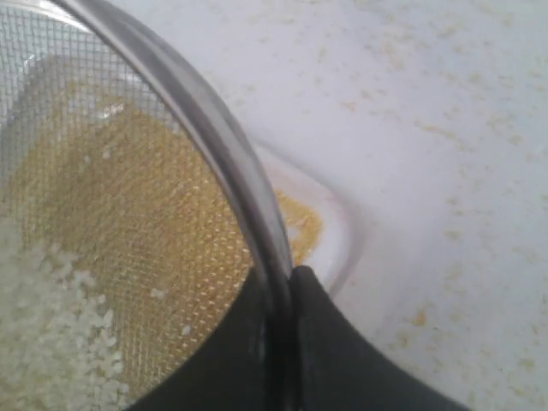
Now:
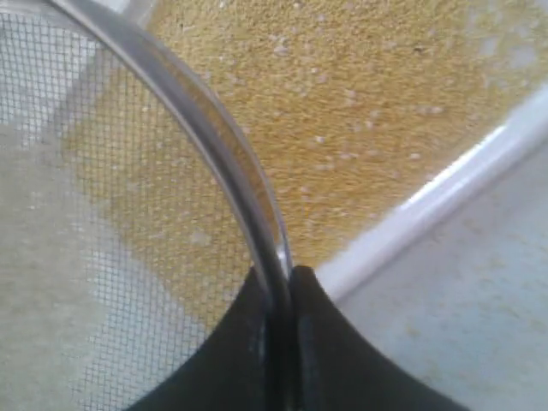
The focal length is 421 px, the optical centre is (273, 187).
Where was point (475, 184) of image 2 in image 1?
hidden
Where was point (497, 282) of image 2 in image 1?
out of view
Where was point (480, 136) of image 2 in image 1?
hidden
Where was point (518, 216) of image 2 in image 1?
hidden
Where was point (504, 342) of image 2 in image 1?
out of view
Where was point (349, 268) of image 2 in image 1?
out of view
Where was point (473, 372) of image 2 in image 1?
out of view
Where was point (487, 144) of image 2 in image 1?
hidden
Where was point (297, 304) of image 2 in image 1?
on the gripper
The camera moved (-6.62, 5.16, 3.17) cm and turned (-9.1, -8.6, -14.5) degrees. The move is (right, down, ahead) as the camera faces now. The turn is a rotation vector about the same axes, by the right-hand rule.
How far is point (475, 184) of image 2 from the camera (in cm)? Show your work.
In image 1: hidden, so can't triangulate
Depth ≈ 18.9 cm
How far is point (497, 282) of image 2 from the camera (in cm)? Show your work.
In image 1: out of view, so can't triangulate
Depth ≈ 19.6 cm
